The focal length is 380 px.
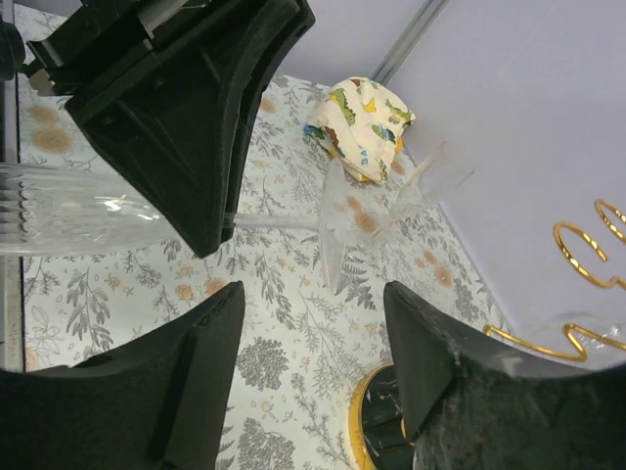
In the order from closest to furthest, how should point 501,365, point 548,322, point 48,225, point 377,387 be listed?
point 501,365, point 48,225, point 377,387, point 548,322

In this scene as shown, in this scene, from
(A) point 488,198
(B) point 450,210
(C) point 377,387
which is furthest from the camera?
(B) point 450,210

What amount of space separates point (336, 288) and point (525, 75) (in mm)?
526

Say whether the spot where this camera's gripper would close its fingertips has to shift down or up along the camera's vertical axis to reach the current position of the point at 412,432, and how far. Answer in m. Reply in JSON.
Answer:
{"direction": "down", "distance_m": 0.035}

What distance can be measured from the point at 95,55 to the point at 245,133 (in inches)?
2.60

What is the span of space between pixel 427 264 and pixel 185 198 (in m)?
0.566

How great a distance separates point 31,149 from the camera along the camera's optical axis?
0.416 m

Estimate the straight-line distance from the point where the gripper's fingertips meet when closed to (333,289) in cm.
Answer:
38.3

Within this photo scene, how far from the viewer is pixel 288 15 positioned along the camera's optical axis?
0.142 meters

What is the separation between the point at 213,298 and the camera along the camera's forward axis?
0.123 metres

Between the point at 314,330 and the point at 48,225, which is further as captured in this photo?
the point at 314,330

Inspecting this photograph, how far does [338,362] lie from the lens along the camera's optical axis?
0.469m

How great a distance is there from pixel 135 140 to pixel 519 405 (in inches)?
6.56

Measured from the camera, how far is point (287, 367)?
430 mm

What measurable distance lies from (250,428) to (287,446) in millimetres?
42

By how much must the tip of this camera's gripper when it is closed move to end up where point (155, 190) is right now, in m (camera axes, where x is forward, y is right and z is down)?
(0.023, -0.072, -0.041)

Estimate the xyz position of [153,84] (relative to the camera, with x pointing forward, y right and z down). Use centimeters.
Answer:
(14.8, -6.4, -6.0)

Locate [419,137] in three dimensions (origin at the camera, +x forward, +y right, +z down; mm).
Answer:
(885, 238, -236)

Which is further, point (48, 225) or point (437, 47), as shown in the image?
point (437, 47)

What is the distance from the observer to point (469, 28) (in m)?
0.770

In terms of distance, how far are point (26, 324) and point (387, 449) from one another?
373 millimetres

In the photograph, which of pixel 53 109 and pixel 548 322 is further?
pixel 548 322

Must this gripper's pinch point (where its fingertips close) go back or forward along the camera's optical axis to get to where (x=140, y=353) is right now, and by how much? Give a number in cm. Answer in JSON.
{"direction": "back", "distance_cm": 7.1}

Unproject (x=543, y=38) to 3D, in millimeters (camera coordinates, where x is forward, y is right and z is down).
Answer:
(659, 395, -349)

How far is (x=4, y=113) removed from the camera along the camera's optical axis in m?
0.419

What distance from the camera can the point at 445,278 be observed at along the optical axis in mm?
680

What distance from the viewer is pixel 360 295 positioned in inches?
21.67
